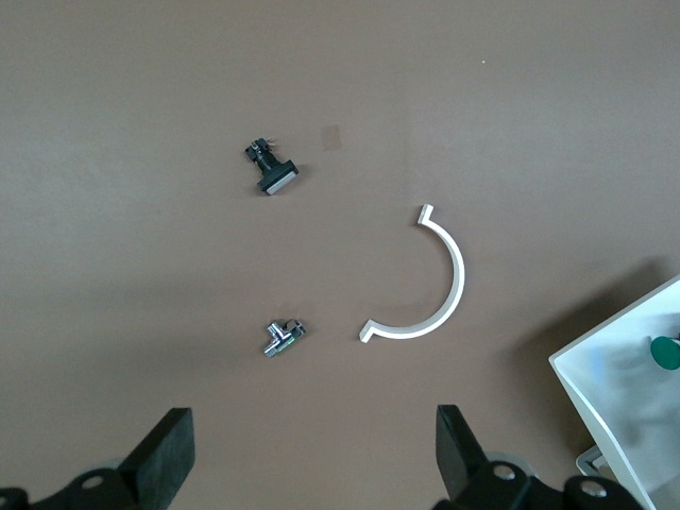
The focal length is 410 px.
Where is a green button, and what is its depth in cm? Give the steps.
Pixel: (664, 347)
Edge pixels: (665, 337), (665, 368)
Span in the image = 368 − 337 = 31 px
Actual span ≈ 4.0 cm
Distance from the camera = focal length × actual span ÷ span in the image = 410 × 4.0 ÷ 31 = 52.9 cm
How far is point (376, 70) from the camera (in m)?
0.51
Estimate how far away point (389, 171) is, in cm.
52.6
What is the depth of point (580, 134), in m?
0.53
